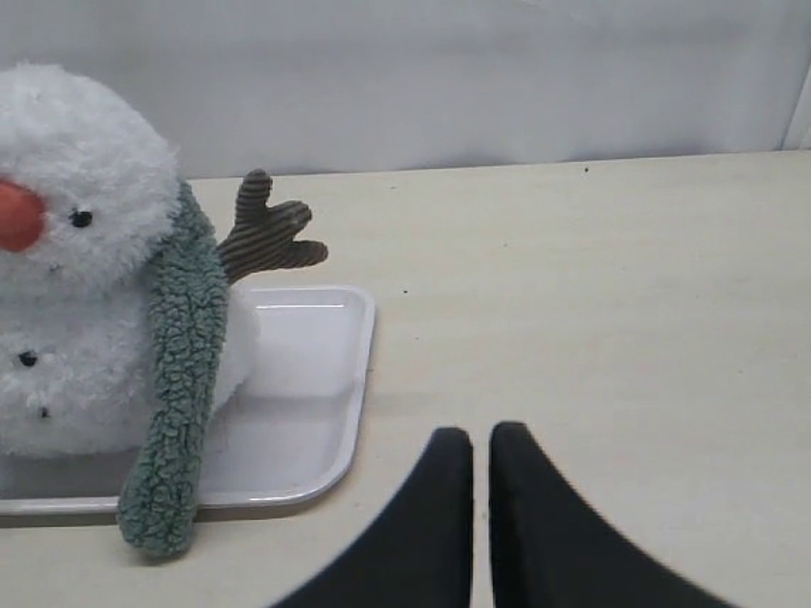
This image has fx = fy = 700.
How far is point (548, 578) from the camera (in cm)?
6.9
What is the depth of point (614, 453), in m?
0.367
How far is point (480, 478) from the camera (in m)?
0.354
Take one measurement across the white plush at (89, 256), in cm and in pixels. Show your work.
Actual size ≈ 17.0 cm
Edges: (89, 80), (89, 452)
Size in pixels = 452 − 80 = 372 px
